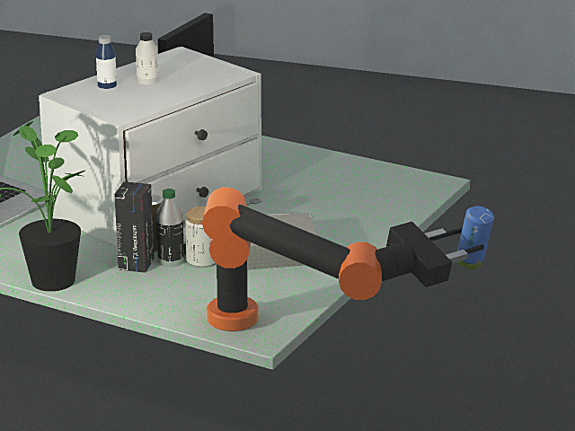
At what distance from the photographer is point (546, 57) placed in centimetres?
742.5

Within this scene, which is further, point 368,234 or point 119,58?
point 119,58

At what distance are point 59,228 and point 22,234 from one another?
9.0 cm

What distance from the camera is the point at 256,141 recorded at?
450.5cm

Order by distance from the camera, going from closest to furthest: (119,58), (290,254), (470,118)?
(290,254) → (470,118) → (119,58)

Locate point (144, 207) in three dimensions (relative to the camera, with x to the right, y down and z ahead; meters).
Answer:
(-0.336, -0.018, 4.107)

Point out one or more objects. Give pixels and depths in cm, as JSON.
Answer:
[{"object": "jar", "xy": [475, 235], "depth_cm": 379.0}]

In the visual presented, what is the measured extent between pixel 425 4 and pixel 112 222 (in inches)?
137.79

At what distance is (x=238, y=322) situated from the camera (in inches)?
153.61

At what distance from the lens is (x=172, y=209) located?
414.3 centimetres

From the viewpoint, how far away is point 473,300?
579.1cm

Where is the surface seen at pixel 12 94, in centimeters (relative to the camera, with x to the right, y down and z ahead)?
(-117.3, -51.5, 746.3)

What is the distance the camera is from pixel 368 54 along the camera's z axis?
7.676m

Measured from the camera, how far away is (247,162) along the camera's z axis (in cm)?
450.4

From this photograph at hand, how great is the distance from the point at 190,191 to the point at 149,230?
9.67 inches

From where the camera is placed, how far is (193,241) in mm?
4166

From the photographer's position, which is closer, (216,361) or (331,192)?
(331,192)

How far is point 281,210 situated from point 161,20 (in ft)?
11.796
